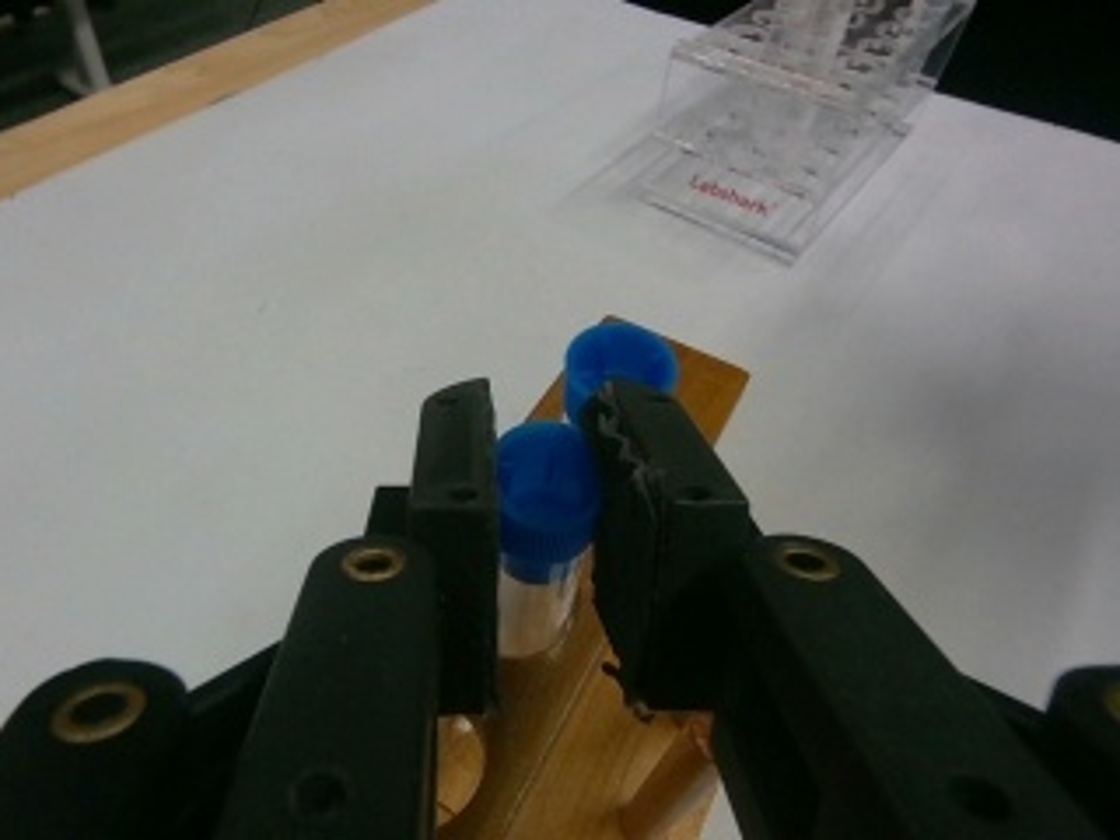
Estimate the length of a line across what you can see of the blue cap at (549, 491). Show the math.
Real span ≈ 1.9 cm
Opposite edges: (545, 421), (554, 578)
Apparent span = √((554 − 545)² + (578 − 421)²) = 157 px
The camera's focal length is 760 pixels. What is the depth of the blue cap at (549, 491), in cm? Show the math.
Depth = focal length × real span ÷ apparent span = 760 × 1.9 ÷ 157 = 9.2 cm
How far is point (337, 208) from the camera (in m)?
0.35
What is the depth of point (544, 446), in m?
0.09
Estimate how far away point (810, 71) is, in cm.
30.9
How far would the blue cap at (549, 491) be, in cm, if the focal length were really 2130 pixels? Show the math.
Depth = focal length × real span ÷ apparent span = 2130 × 1.9 ÷ 157 = 25.8 cm
